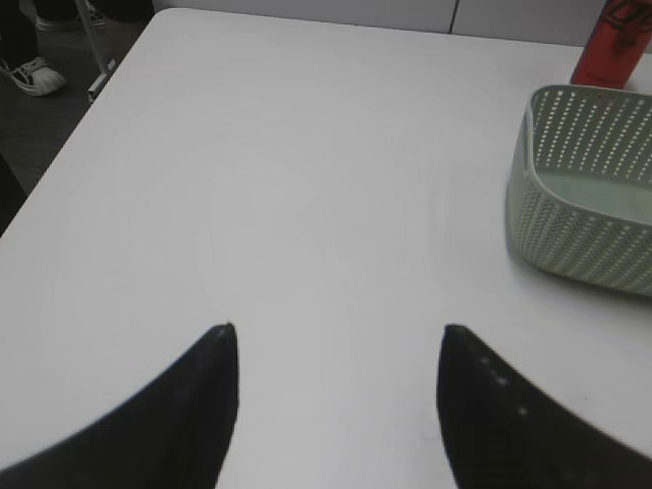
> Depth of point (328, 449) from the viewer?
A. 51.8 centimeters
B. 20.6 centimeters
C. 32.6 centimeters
C. 32.6 centimeters
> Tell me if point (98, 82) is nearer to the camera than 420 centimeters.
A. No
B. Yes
B. Yes
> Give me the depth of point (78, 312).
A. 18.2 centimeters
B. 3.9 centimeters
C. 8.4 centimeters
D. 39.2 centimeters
D. 39.2 centimeters
